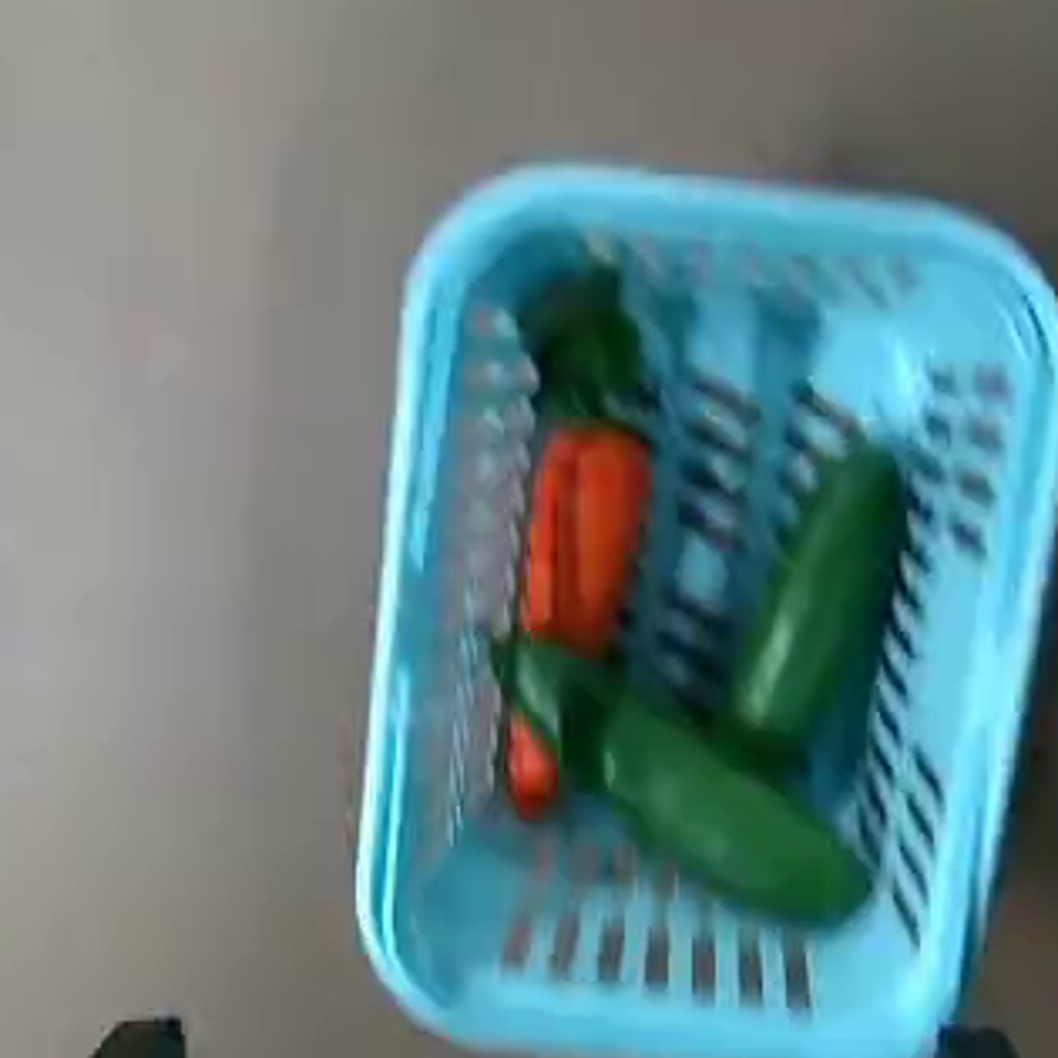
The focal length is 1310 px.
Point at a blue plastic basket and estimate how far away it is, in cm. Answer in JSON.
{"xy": [807, 317], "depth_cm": 52.7}
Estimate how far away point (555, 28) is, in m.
0.511
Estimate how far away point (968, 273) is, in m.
0.384
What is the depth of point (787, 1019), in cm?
42.9
